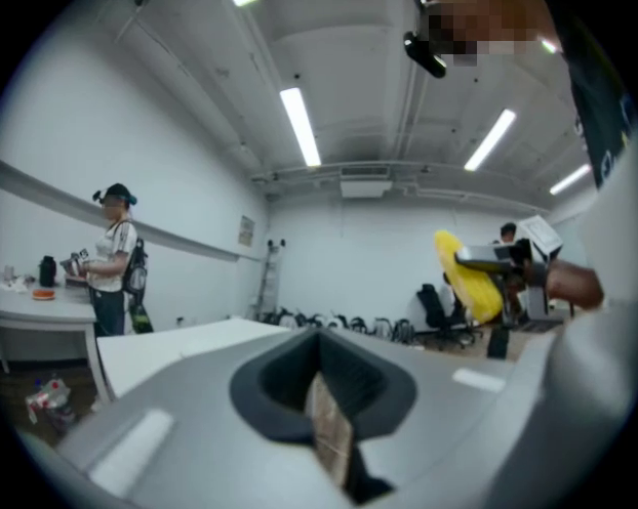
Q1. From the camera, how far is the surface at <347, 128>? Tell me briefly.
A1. 2.12 m or so.

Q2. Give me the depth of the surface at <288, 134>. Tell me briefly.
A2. I'd say 2.14 m.

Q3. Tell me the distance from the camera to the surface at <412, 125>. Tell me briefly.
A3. It's 1.82 m away.

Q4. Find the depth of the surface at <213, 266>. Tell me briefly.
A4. Roughly 2.21 m.

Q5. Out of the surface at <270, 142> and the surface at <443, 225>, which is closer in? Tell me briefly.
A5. The surface at <270, 142> is closer to the camera.

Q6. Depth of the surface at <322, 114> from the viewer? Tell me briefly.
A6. 1.86 m from the camera.

